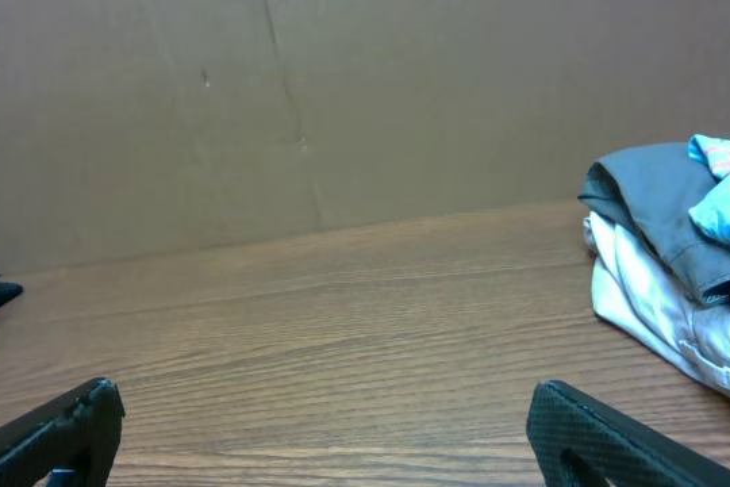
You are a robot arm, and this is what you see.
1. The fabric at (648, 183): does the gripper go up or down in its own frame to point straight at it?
down
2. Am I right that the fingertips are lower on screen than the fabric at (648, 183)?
yes
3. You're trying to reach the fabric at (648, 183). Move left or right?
right
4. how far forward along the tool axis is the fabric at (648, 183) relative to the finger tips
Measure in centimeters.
27
